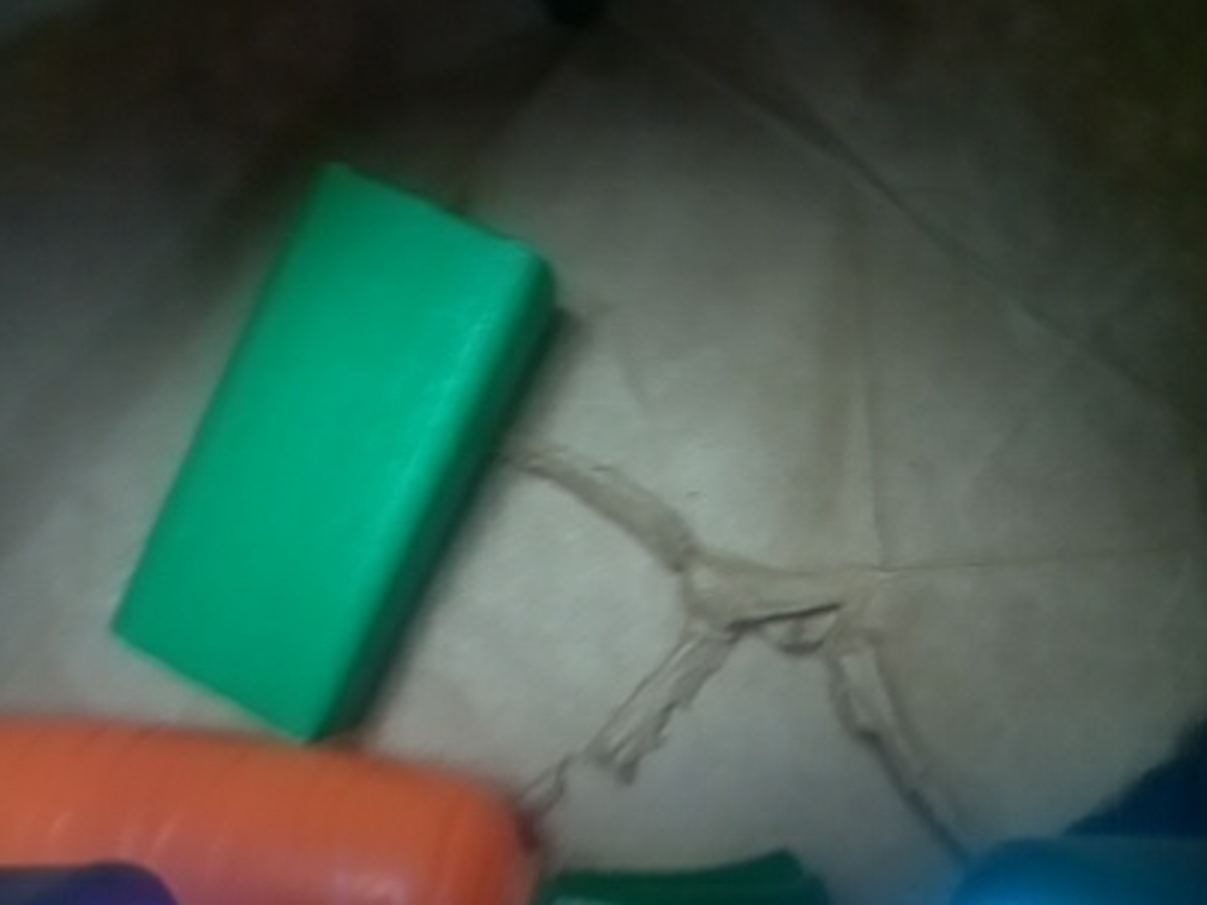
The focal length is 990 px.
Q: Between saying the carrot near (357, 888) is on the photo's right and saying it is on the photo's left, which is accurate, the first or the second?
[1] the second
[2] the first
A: 1
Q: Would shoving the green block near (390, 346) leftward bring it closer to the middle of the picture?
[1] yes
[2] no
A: 2
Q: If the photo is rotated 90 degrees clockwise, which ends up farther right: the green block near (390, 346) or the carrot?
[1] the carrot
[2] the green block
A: 2
